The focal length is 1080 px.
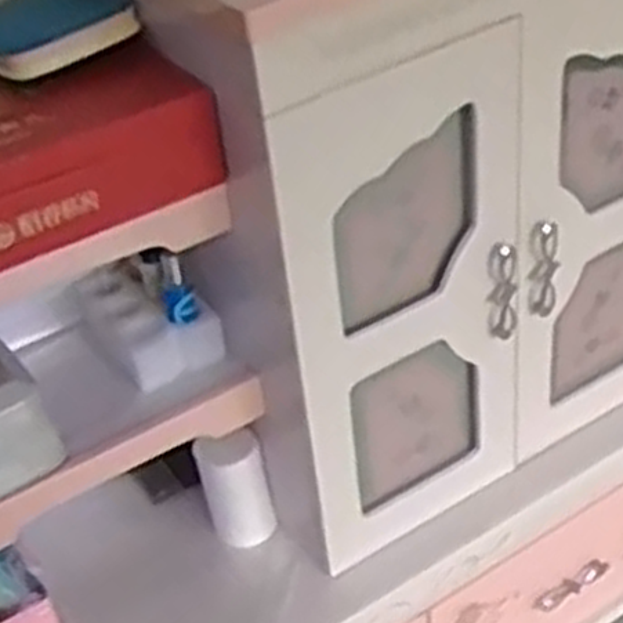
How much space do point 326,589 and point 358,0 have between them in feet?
2.042

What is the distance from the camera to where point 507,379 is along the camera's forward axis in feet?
3.743

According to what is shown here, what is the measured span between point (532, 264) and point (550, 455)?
271mm

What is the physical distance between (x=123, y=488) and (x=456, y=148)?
21.76 inches

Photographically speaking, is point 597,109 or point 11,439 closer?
point 11,439

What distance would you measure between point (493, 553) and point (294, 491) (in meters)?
0.254

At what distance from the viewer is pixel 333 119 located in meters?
0.853

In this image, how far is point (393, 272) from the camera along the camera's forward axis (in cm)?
98.0

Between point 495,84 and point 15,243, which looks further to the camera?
point 495,84

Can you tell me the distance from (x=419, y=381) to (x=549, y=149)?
0.254 m

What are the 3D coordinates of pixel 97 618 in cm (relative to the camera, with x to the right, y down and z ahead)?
(-24.2, 34.7, 121.0)

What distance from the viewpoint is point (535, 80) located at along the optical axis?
96.1 cm

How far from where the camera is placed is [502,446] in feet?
3.918

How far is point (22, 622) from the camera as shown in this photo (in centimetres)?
107.3

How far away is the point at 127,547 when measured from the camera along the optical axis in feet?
4.049

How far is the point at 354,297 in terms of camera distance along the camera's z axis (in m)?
0.964

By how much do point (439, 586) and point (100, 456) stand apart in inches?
16.88

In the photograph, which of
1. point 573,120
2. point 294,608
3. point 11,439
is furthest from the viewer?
point 294,608

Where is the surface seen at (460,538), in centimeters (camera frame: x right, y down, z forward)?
(16.5, 25.1, 118.4)

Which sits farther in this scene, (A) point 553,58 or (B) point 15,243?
(A) point 553,58

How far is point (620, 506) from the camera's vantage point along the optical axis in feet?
4.397

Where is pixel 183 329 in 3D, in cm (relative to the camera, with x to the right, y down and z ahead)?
(-12.5, 1.8, 105.7)

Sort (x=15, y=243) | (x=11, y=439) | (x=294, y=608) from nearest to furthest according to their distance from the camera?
(x=15, y=243) → (x=11, y=439) → (x=294, y=608)
